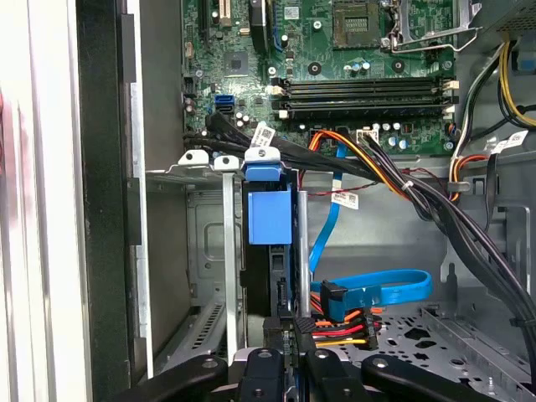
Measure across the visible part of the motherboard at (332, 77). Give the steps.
Real span ~ 23.9 cm
Opposite edges: (183, 77), (454, 77)
Span in pixels = 454 - 183 = 271 px
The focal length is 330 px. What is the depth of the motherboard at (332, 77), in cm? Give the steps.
Depth = focal length * real span / span in pixels = 330 * 23.9 / 271 = 29.1 cm
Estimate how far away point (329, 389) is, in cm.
9.0
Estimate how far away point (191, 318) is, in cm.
29.7
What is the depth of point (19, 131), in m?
0.331
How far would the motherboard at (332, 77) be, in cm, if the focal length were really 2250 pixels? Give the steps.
Depth = focal length * real span / span in pixels = 2250 * 23.9 / 271 = 198.4 cm
